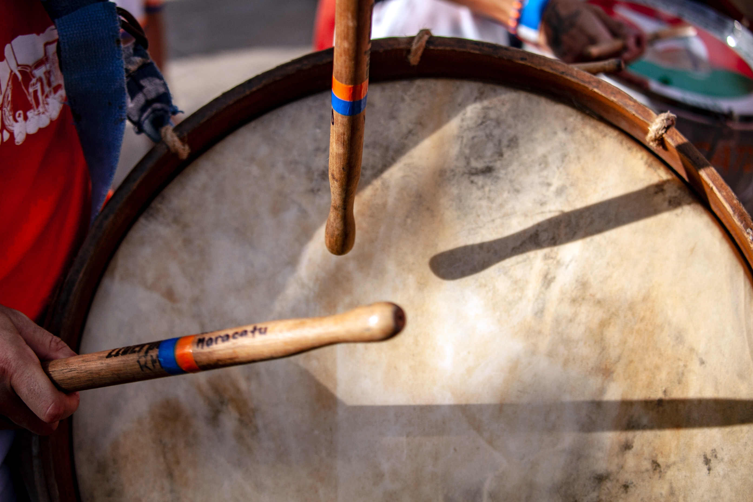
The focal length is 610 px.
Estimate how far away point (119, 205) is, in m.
0.643
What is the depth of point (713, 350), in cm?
58.9
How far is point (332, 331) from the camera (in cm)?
44.2
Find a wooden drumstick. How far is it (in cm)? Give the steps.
Position in the image: (223, 347)
Edge pixels: (51, 377), (403, 317)
Size in the image = √((403 − 51)² + (377 − 317)²) = 357 px
True size ≈ 29.0 cm
Depth = focal length × true size ÷ size in the image = 610 × 29.0 ÷ 357 = 49.6 cm
